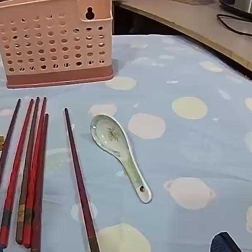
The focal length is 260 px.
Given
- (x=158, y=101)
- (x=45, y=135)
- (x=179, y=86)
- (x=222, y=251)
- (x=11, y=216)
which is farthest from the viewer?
(x=179, y=86)

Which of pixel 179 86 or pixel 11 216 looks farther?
pixel 179 86

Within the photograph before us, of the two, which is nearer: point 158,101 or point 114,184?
point 114,184

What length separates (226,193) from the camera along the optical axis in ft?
0.822

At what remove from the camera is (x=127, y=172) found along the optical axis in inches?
10.61

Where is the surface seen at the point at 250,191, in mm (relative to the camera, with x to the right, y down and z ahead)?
(139, 66, 254)

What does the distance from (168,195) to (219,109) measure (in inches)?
7.24

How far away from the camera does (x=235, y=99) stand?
1.313 feet

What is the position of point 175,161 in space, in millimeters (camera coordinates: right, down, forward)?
(56, 38, 285)

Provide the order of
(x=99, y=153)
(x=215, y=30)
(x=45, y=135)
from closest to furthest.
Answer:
(x=99, y=153), (x=45, y=135), (x=215, y=30)

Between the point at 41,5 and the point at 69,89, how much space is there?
14.1 centimetres

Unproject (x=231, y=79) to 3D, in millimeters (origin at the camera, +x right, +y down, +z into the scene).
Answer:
(198, -93, 458)

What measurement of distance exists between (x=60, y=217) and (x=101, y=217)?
3.8cm

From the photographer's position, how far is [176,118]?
0.346m

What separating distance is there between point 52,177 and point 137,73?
25.7 cm

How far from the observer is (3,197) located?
9.34 inches

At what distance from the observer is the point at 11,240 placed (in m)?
0.199

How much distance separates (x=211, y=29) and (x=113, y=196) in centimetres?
52.7

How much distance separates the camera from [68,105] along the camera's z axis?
365 mm

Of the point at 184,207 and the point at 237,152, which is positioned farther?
the point at 237,152

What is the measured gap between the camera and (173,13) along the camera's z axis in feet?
2.297

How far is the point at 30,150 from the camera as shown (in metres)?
0.289

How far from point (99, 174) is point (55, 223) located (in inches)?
2.83
